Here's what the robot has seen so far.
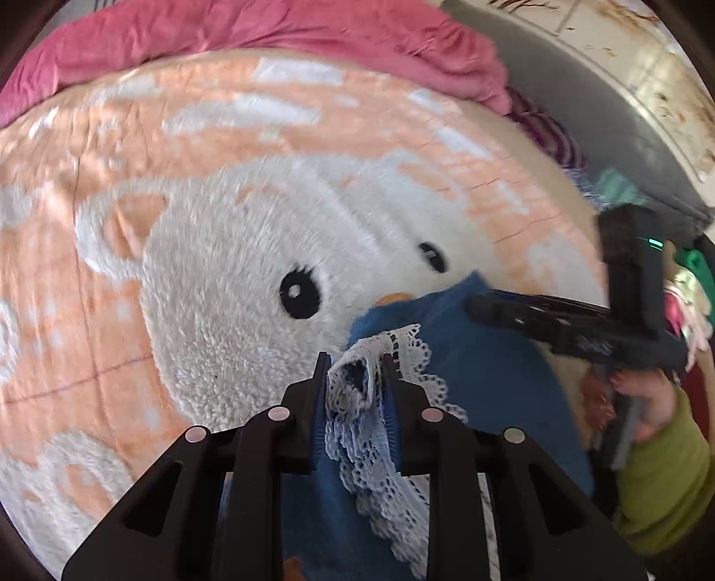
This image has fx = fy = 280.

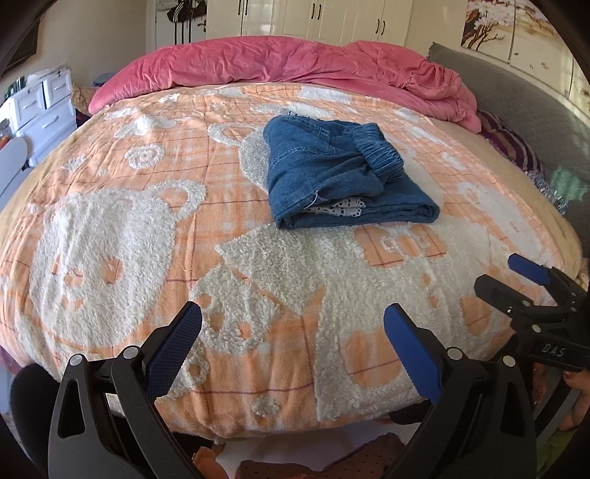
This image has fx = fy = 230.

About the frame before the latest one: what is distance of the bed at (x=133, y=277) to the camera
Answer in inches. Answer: 4.7 inches
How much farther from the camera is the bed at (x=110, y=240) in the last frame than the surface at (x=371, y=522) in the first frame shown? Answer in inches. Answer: 2.5 inches
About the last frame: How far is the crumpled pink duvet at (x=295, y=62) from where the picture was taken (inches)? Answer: 24.8 inches
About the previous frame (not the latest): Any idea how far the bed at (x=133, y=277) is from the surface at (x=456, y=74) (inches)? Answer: 35.4 inches
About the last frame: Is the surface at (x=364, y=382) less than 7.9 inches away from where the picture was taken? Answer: yes
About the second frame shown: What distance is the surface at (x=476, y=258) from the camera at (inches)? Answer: 7.7 inches
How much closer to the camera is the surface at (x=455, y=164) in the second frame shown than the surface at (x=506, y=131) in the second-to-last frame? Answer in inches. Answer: 11.0 inches
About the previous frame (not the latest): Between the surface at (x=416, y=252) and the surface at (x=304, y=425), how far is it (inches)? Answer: 6.4 inches
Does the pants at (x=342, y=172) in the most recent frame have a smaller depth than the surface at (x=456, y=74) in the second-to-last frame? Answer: yes
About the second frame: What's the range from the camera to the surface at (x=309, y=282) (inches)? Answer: 6.4 inches
